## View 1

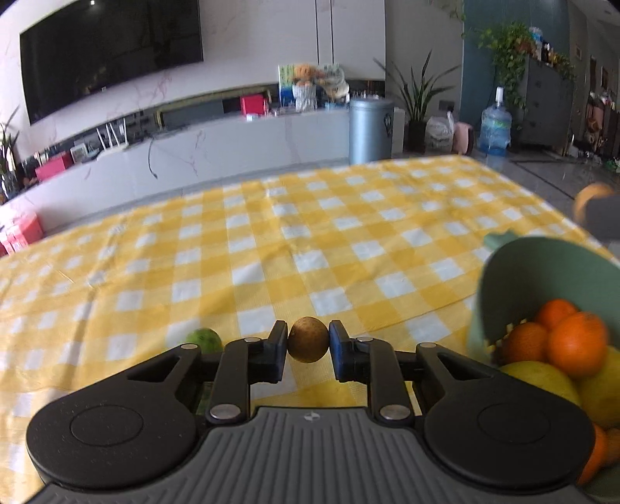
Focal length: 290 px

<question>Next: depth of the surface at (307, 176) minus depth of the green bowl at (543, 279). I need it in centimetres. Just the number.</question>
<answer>27.5</answer>
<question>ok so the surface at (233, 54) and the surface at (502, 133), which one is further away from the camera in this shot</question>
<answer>surface at (502, 133)</answer>
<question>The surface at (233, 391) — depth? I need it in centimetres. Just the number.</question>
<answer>6.8</answer>
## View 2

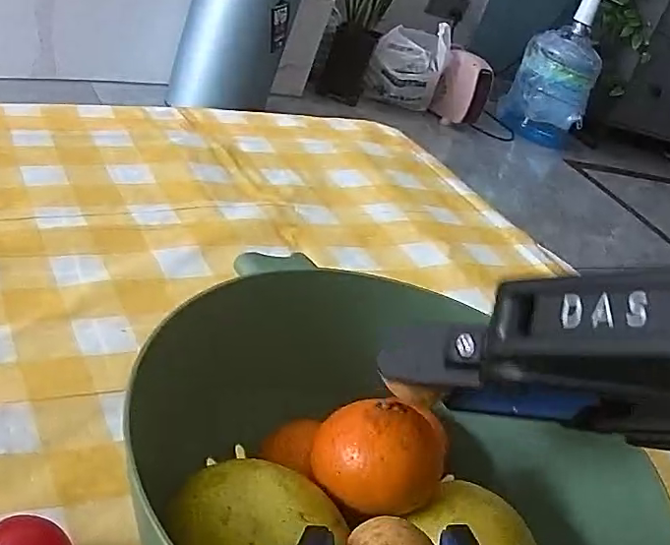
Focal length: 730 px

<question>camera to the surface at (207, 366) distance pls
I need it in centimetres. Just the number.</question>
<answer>26.0</answer>
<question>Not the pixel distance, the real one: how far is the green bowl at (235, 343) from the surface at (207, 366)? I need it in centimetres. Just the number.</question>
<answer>1.7</answer>
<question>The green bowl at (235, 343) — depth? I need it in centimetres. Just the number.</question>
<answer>27.3</answer>
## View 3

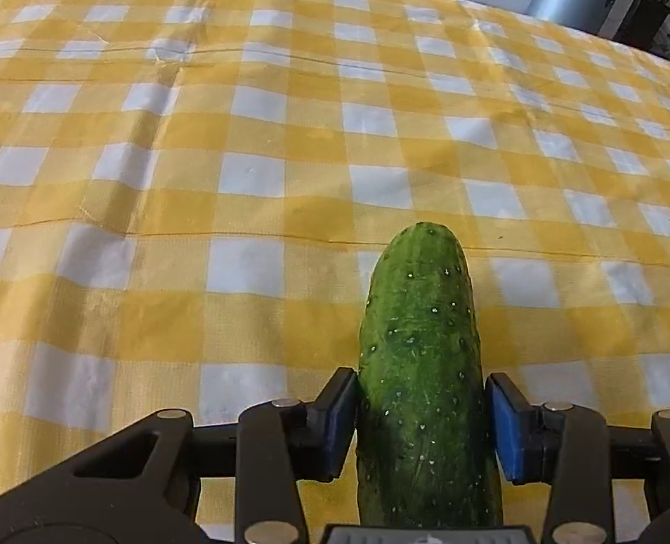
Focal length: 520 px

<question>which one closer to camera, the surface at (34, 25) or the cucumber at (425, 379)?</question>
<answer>cucumber at (425, 379)</answer>
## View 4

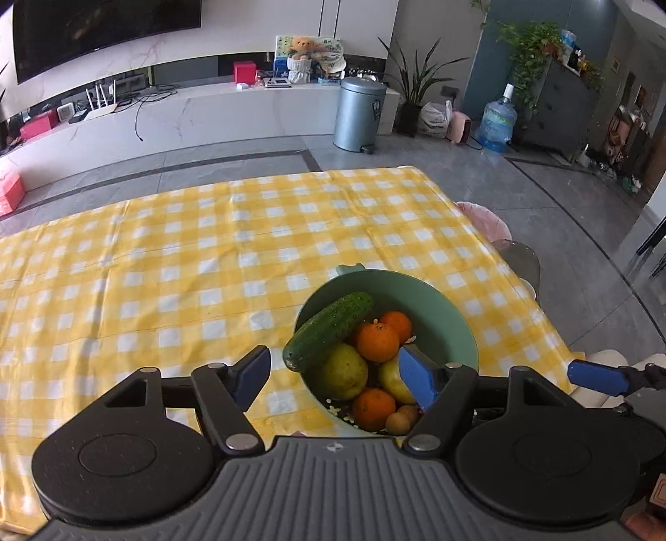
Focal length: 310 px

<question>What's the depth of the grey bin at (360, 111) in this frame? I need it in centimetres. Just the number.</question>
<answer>145.3</answer>
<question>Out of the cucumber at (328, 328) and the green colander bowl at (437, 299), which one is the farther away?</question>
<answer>green colander bowl</answer>
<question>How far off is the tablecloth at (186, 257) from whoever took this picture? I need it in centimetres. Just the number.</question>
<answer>44.1</answer>
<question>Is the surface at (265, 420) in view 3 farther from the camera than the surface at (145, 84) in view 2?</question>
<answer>no</answer>
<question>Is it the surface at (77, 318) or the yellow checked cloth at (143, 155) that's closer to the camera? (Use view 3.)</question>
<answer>surface at (77, 318)</answer>
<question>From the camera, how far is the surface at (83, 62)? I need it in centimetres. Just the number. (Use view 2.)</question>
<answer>164.5</answer>
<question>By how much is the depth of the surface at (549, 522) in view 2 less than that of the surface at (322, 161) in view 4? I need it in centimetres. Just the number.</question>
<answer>122.6</answer>
